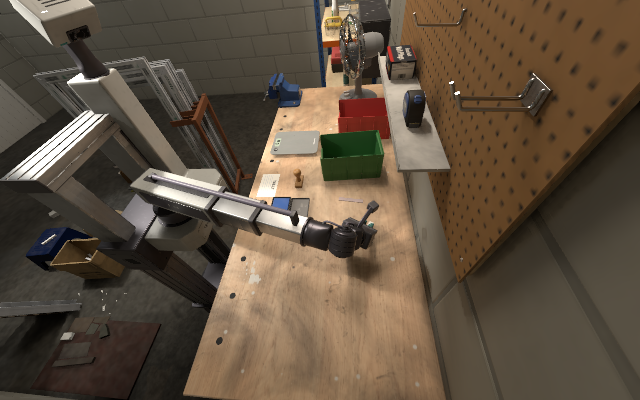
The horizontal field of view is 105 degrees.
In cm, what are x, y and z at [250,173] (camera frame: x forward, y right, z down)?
(238.0, -67.5, -25.7)

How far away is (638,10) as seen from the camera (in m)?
0.162

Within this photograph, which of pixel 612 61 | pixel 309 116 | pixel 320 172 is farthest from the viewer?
pixel 309 116

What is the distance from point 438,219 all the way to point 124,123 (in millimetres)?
988

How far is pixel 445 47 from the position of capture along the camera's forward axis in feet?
1.615

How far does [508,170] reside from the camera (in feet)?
0.974

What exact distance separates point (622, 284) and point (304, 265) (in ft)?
2.188

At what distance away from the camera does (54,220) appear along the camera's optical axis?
88.35 inches

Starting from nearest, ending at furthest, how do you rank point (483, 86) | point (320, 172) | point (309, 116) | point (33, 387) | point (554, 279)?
point (554, 279) < point (483, 86) < point (320, 172) < point (309, 116) < point (33, 387)

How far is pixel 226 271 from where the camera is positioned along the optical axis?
792 mm

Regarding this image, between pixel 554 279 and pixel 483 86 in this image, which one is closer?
pixel 554 279

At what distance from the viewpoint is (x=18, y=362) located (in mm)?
1507

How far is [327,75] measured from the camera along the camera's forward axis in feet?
7.806

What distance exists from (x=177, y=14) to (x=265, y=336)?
3.549 metres

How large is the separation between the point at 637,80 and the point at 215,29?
358.9cm

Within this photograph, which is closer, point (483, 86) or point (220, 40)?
point (483, 86)

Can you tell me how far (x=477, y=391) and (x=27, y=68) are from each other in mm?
5544

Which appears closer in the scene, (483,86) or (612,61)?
(612,61)

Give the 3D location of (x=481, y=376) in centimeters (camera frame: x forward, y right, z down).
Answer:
(40.3, 26.5, 29.0)

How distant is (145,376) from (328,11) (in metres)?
3.070

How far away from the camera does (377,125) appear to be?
1074 millimetres

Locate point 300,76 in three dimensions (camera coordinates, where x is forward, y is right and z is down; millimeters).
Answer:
(3196, -254, -1611)

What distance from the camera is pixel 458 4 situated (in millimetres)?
432
